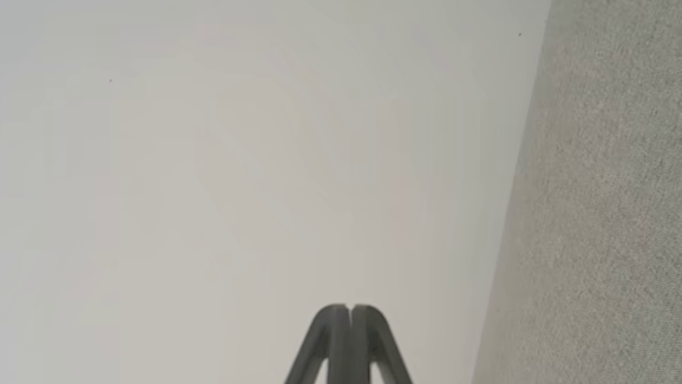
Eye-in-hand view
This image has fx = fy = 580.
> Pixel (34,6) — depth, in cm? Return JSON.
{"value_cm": 50.0}
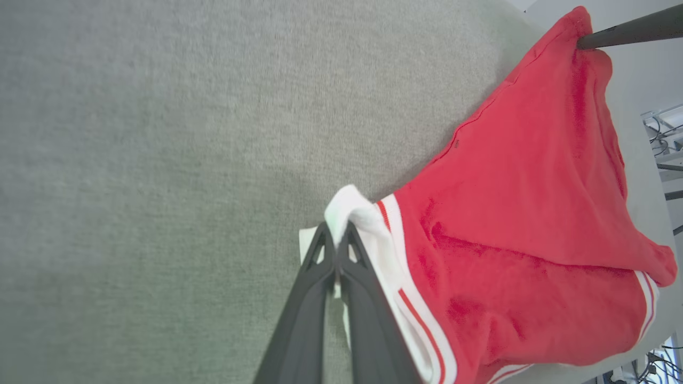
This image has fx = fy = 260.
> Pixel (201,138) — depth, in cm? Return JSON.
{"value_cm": 14.5}
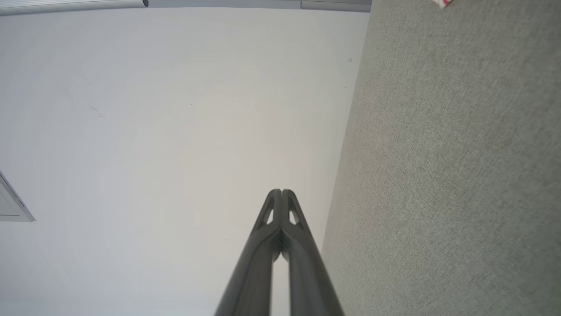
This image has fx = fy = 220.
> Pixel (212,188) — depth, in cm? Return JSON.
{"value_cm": 62.0}
